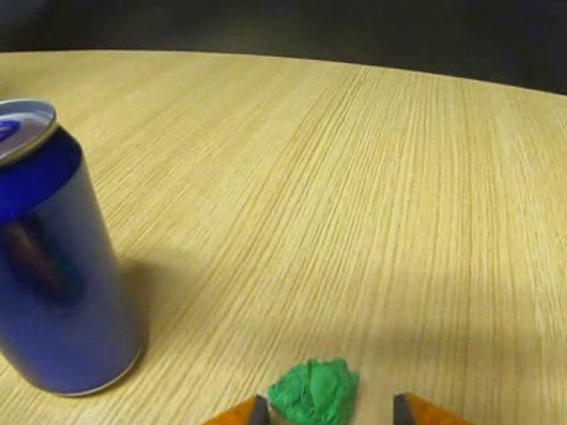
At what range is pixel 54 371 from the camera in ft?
0.477

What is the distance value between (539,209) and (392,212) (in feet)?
0.314

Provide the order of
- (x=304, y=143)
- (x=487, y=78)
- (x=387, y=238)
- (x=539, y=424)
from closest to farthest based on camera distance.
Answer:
(x=539, y=424)
(x=387, y=238)
(x=304, y=143)
(x=487, y=78)

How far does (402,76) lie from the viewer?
430 mm

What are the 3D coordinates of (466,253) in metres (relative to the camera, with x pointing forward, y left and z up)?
(0.228, -0.095, -0.025)

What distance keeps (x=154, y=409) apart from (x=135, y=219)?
131mm

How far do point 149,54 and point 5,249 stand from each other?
18.05 inches

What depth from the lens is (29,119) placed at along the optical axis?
12.4 cm

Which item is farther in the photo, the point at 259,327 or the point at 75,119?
the point at 75,119

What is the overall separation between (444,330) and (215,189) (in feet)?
0.534

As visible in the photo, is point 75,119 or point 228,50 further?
point 228,50

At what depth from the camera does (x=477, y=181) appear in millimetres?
281

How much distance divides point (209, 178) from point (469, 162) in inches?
6.92

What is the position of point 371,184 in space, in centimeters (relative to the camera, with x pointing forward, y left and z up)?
(28.1, -5.4, 1.9)

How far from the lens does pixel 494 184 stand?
279 millimetres

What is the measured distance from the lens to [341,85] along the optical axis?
411 millimetres

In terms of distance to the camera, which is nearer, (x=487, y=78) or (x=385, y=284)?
(x=385, y=284)

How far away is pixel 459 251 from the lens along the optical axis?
22.9 centimetres

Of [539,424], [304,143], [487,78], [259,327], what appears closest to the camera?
[539,424]

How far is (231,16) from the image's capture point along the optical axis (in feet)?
1.478

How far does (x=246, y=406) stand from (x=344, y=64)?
0.408 metres

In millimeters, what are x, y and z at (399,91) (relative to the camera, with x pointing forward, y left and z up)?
(401, -105, 125)

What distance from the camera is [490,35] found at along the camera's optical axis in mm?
384
